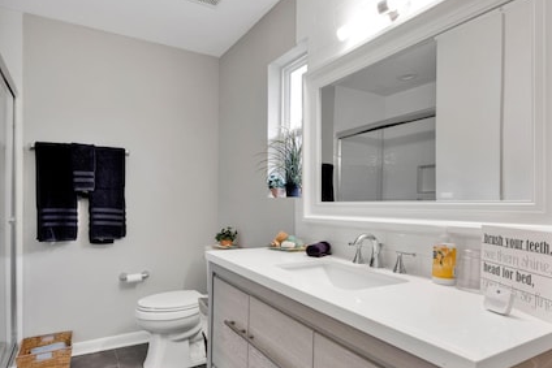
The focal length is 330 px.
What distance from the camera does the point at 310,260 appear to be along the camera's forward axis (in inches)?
58.6

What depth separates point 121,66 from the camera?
248cm

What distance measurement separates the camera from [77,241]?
2264 millimetres

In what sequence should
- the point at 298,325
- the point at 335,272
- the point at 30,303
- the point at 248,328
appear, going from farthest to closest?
1. the point at 30,303
2. the point at 335,272
3. the point at 248,328
4. the point at 298,325

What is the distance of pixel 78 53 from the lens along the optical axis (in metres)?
2.32

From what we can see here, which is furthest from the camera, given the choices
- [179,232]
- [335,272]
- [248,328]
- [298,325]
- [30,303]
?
[179,232]

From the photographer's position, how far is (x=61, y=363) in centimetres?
191

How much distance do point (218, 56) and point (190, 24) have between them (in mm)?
529

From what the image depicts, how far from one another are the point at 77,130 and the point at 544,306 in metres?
2.63

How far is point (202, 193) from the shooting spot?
2805 millimetres

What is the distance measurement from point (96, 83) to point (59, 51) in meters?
0.31

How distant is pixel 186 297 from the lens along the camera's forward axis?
2137 mm

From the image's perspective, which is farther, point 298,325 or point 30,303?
point 30,303

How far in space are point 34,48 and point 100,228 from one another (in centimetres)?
133

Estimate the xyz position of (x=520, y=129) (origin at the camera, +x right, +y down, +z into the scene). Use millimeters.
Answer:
(720, -159, 1047)

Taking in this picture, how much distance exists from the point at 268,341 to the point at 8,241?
5.95ft

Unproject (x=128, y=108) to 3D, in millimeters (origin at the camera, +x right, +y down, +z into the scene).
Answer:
(-1167, -585, 2490)

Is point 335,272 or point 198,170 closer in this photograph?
point 335,272

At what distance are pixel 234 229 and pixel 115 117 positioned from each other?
1.26m

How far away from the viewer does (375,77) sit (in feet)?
4.95

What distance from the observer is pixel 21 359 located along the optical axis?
1799 mm

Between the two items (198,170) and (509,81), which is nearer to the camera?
(509,81)

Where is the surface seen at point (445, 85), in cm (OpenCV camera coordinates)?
(60, -35, 125)
